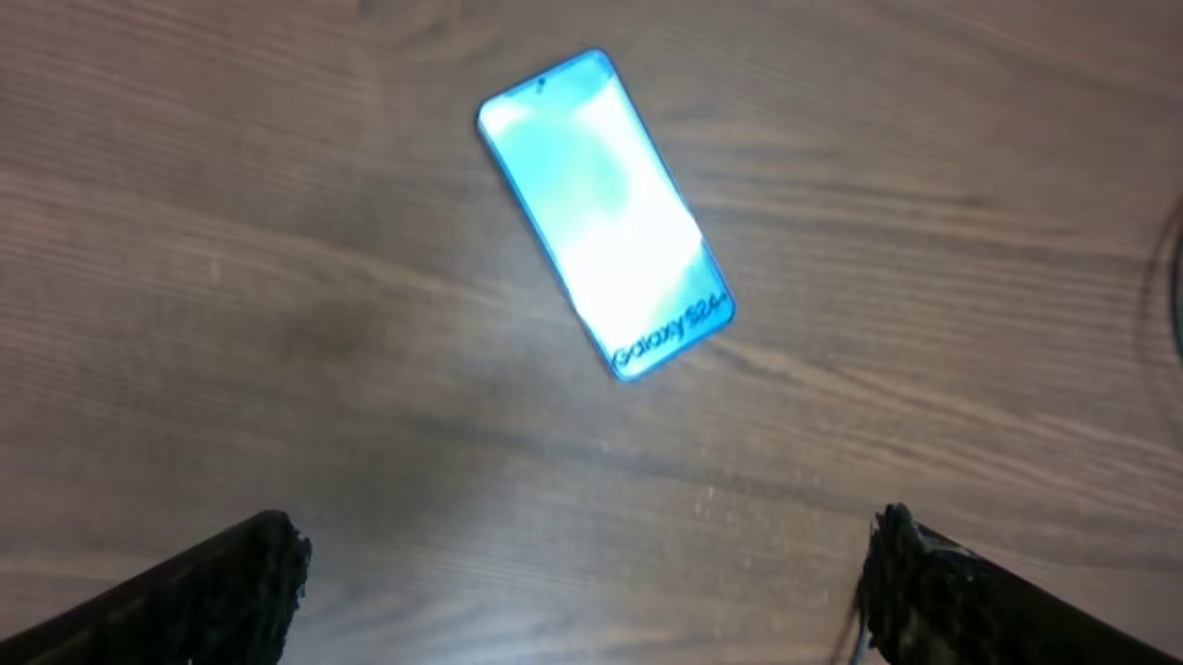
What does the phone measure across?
75 millimeters.
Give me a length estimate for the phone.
154 millimeters.
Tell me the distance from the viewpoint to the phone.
297 millimeters.
